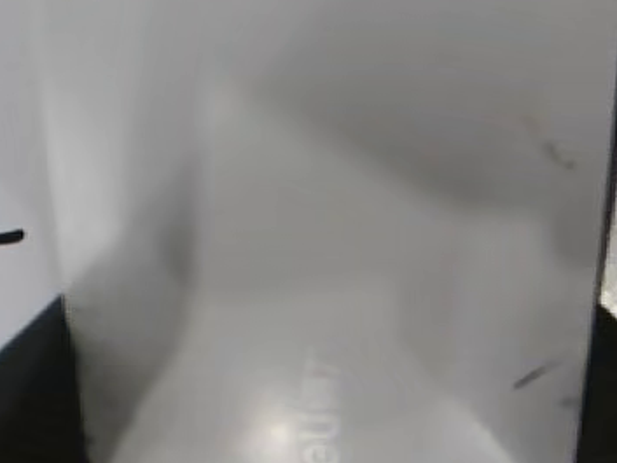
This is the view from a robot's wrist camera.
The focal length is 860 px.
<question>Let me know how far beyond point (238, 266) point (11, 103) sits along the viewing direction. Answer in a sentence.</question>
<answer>The additional distance from the camera to point (11, 103), beyond point (238, 266), is 4.1 cm.</answer>
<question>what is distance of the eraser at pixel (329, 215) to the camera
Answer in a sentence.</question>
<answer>Along the camera's viewing axis, the eraser at pixel (329, 215) is 9.2 cm out.</answer>
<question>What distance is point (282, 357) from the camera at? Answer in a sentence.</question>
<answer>Point (282, 357) lies at roughly 9.9 cm from the camera.</answer>
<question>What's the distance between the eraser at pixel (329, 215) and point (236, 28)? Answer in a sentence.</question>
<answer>A string stretched from the eraser at pixel (329, 215) to point (236, 28) would measure 2.2 cm.</answer>
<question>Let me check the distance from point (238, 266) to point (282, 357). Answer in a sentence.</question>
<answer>The Euclidean distance from point (238, 266) to point (282, 357) measures 1.2 cm.</answer>
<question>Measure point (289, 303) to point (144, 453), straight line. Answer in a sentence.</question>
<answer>The Euclidean distance from point (289, 303) to point (144, 453) measures 2.8 cm.</answer>
